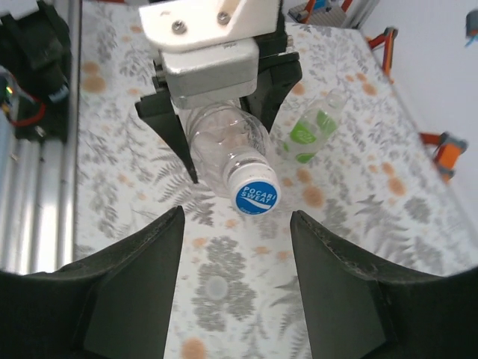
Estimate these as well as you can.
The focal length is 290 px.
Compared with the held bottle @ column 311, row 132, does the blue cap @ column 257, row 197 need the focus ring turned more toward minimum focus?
Yes

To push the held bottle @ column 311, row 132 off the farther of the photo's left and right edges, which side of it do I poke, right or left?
Right

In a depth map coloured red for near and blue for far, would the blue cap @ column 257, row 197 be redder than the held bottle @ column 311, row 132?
Yes

